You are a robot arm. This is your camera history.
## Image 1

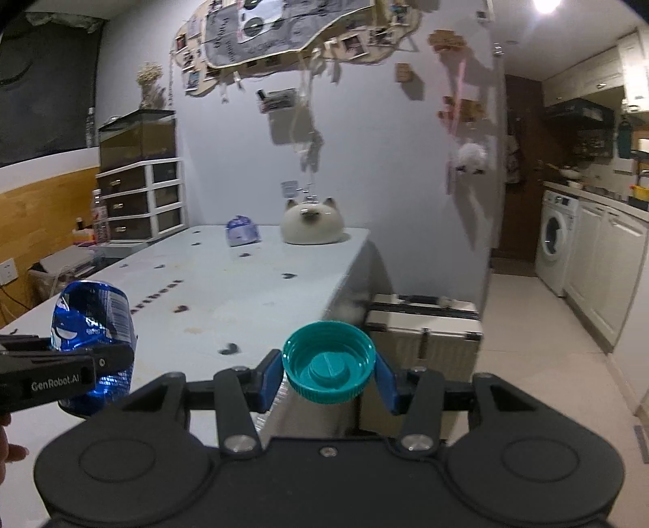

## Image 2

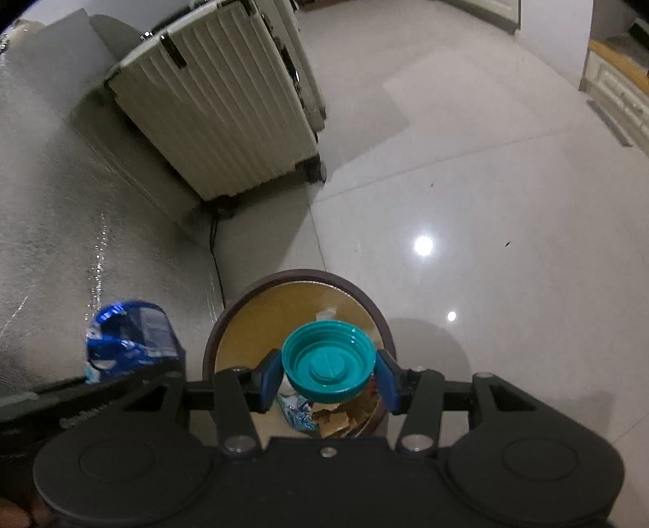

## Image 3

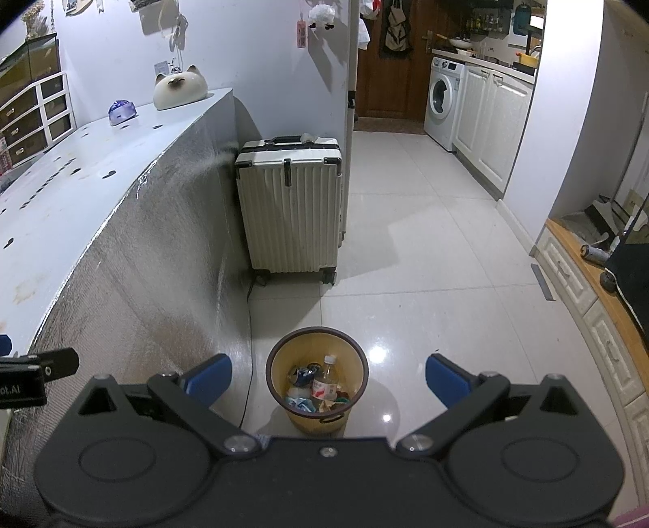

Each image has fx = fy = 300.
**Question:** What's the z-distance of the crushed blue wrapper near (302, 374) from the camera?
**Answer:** 811 millimetres

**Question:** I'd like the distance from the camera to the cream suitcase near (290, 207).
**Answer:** 988 millimetres

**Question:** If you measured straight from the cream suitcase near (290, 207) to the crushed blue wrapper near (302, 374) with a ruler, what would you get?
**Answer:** 538 millimetres

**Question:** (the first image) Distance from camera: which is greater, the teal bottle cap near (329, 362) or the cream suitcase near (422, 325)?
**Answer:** The cream suitcase

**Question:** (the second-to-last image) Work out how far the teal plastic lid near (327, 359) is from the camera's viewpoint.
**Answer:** 142 millimetres

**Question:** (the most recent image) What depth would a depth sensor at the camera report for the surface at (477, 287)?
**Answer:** 1250 millimetres

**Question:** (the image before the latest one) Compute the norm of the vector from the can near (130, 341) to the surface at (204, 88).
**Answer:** 542 millimetres

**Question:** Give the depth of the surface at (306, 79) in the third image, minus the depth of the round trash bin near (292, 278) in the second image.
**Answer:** 477 millimetres

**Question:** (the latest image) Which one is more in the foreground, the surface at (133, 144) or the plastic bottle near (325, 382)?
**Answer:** The surface at (133, 144)

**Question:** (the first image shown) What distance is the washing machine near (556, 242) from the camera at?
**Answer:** 2018 millimetres

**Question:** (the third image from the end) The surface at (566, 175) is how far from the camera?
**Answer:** 1969 millimetres

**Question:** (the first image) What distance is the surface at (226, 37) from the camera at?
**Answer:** 774 millimetres

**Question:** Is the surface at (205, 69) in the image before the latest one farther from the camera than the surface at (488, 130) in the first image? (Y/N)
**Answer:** N

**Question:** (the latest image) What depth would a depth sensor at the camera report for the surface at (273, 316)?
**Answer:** 1132 millimetres

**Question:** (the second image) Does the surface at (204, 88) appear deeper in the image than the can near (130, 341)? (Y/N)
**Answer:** Y

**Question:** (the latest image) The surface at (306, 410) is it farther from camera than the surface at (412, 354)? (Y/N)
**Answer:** N

